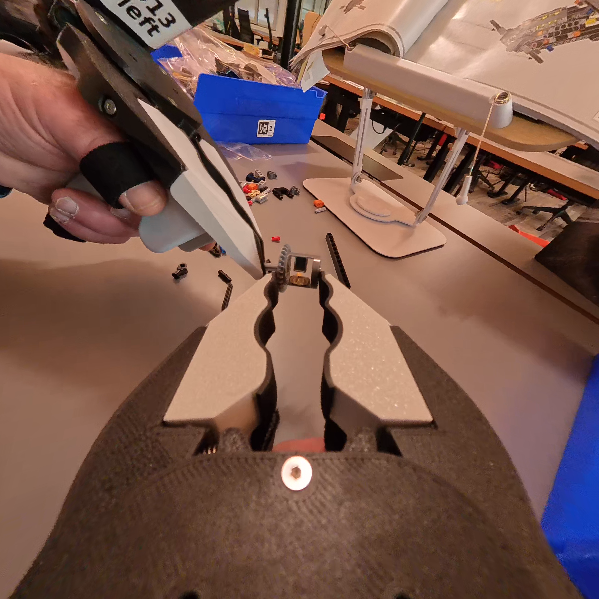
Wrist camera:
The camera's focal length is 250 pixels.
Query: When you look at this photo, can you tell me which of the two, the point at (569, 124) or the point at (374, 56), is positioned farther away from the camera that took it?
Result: Probably the point at (374, 56).
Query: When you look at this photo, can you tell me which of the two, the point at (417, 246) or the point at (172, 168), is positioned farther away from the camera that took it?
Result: Probably the point at (417, 246).
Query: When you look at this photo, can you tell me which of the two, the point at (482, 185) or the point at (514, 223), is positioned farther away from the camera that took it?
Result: Probably the point at (482, 185).
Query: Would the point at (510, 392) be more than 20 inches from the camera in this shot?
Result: No.
